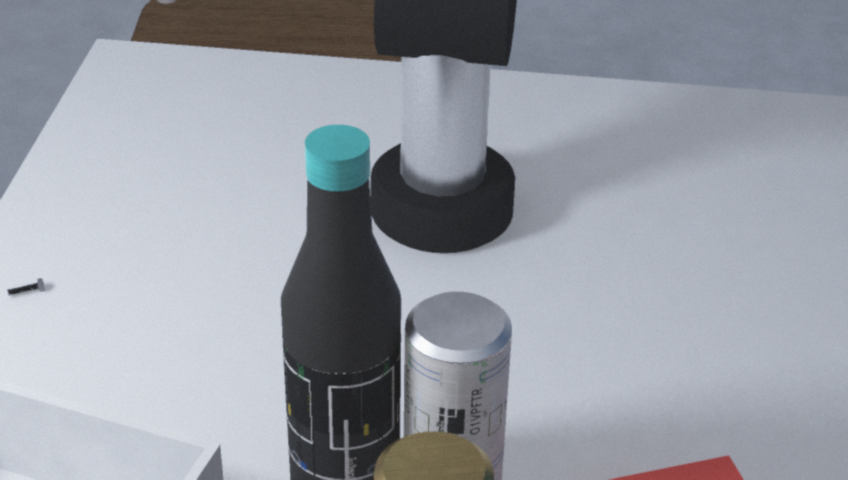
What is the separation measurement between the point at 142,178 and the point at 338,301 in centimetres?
39.3

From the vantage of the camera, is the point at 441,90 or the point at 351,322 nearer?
the point at 351,322

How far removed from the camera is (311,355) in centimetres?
73.3

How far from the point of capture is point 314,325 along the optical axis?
722 mm

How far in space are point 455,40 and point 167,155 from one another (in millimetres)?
277

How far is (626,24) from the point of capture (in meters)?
2.87

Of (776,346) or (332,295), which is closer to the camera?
(332,295)

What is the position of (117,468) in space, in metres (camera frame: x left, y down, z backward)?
(0.162, 0.121, -0.797)

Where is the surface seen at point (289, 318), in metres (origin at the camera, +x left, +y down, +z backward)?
(0.065, 0.038, -0.731)

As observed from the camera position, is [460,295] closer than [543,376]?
Yes

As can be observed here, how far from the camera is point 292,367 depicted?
749mm

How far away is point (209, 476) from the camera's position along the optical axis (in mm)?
760

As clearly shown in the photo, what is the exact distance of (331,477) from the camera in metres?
0.78

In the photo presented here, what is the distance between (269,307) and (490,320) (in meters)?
0.25

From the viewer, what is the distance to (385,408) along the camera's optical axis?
76.4cm

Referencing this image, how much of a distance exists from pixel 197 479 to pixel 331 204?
0.528 ft

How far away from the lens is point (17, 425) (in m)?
0.81
